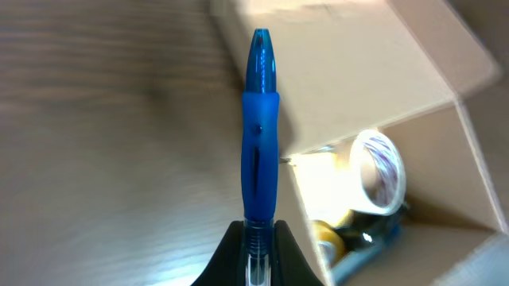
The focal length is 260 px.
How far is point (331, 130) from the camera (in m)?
0.191
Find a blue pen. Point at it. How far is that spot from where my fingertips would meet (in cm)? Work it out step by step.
Where the fingertips would meet: pixel (253, 234), depth: about 9.5 cm
Blue pen: pixel (260, 95), depth: about 7.4 cm
Forward = object depth - fingertip depth = 7.4 - 9.5 = -2.1 cm
Right of the fingertips: about 0.2 cm
Down from the fingertips: about -4.7 cm
Straight-line distance = sqrt(forward^2 + right^2 + down^2) = sqrt((-2.1)^2 + 0.2^2 + (-4.7)^2) = 5.2 cm
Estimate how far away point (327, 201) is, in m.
0.265
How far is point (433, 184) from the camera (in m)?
0.275
